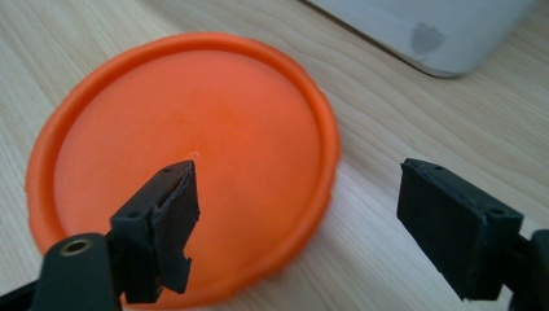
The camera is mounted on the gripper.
camera depth of the surface at (451, 209) - 7.1 centimeters.
distance from the surface at (317, 74) to the surface at (233, 192) - 9.7 centimeters.
the surface at (198, 293) compared to the surface at (429, 104), nearer - The surface at (198, 293).
depth order the surface at (276, 64) vs the surface at (233, 192) - farther - The surface at (276, 64).
farther one between the surface at (317, 74) and the surface at (452, 29) - The surface at (317, 74).
Euclidean the surface at (276, 64)–the surface at (451, 209) - 13.2 centimeters.
